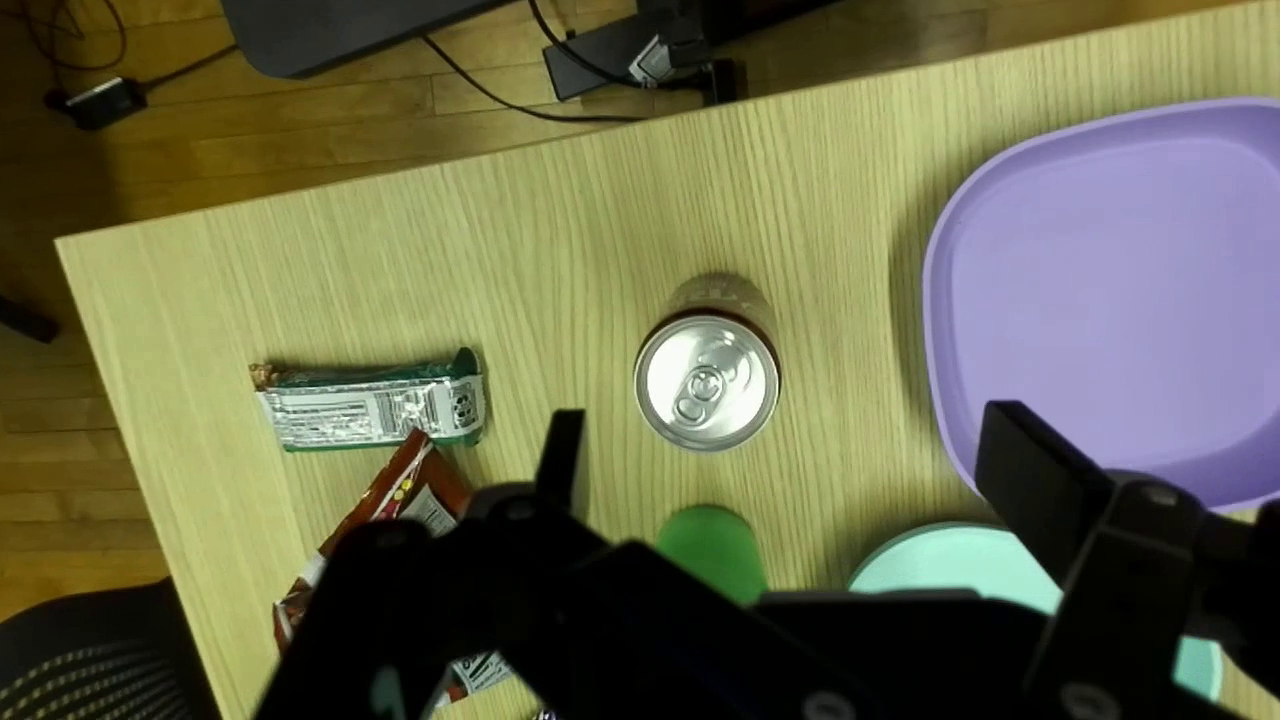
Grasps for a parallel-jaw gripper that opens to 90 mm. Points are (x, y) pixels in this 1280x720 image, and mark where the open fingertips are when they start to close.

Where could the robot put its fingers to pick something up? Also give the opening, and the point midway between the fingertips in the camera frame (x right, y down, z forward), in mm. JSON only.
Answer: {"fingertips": [[619, 345], [801, 381]], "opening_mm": 76, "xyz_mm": [26, 5, 300]}

